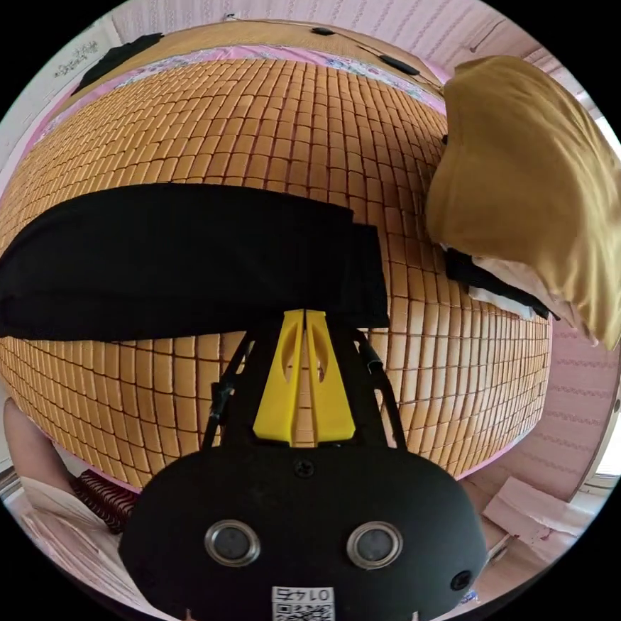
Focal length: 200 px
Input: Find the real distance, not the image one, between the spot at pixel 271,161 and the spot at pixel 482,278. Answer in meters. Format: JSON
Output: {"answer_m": 0.249}
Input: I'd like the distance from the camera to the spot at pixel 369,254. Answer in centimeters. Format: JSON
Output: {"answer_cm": 18.0}
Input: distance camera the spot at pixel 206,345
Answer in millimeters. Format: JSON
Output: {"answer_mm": 149}
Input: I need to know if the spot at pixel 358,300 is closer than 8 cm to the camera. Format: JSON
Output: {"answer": false}
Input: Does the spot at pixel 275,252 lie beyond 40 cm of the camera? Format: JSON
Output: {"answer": false}
